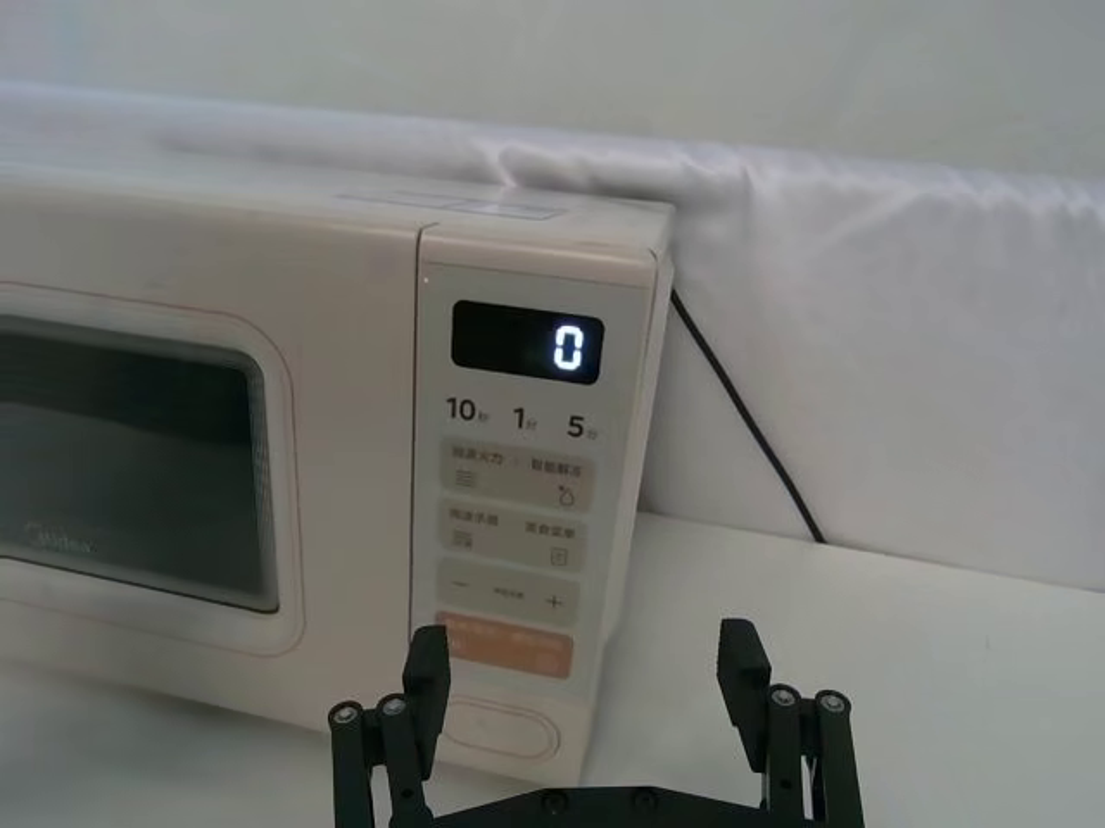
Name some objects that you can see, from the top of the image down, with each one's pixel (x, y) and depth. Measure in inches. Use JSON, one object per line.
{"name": "white cloth", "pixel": [921, 349], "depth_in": 18.9}
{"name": "white microwave oven", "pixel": [265, 428], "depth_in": 10.5}

